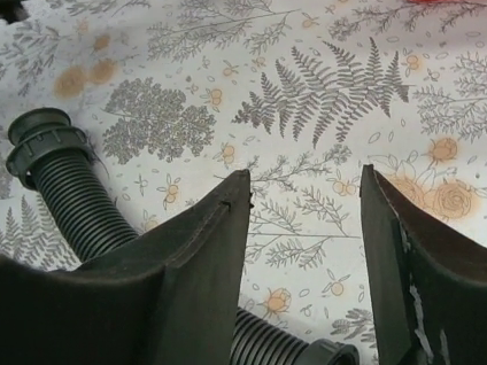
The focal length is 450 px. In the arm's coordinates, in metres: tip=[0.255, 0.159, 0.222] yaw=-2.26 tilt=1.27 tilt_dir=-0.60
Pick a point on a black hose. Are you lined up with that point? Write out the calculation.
Black hose: pixel (271, 362)
Spot straight below the gripper: (387, 251)
Gap right in the picture ≈ -0.072 m
Gap up in the picture ≈ -0.072 m
Picture right, in the arm's axes = (cos(yaw), sin(yaw)) = (cos(-2.26), sin(-2.26)) = (-0.636, -0.772)
Picture up, in the arm's axes = (-sin(yaw), cos(yaw)) = (0.772, -0.636)
Move = gap right × picture right + gap up × picture up = -0.072 × (-0.636, -0.772) + (-0.072) × (0.772, -0.636) = (-0.010, 0.101) m
Target = tip + move = (0.255, 0.159) + (-0.010, 0.101) = (0.245, 0.260) m
Length of the move = √((-0.010)² + 0.101²) = 0.101 m
Lined up (within 0.02 m)? 0.101 ≥ 0.02, so no
